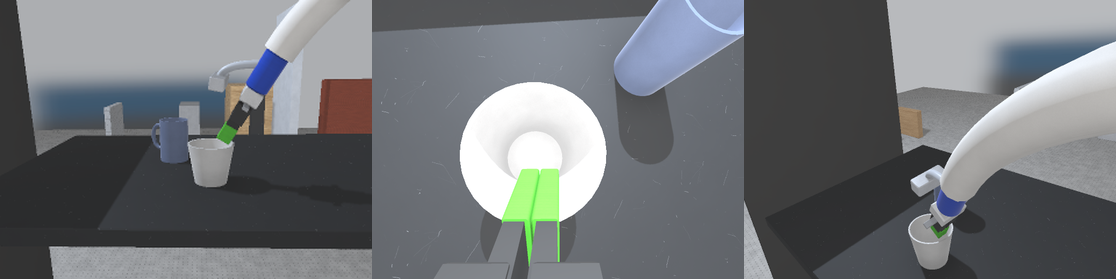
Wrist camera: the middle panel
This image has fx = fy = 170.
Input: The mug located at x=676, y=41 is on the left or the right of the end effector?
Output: From what I can see, right.
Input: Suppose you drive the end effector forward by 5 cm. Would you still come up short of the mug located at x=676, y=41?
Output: Yep
